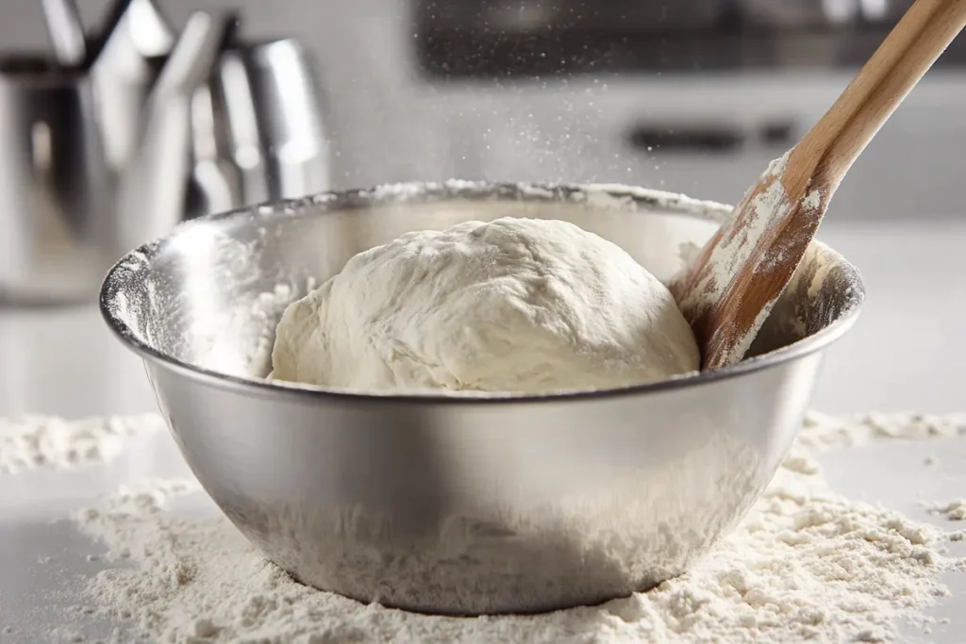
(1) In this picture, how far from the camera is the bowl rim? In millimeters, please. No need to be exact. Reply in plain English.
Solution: Roughly 688mm.
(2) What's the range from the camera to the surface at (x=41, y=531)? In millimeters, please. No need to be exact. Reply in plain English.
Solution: Approximately 625mm.
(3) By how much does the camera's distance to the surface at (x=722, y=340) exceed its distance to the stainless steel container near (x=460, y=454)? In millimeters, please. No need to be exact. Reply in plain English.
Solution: 99mm.
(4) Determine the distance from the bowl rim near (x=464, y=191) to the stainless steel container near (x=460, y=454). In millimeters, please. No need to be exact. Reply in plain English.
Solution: Roughly 211mm.
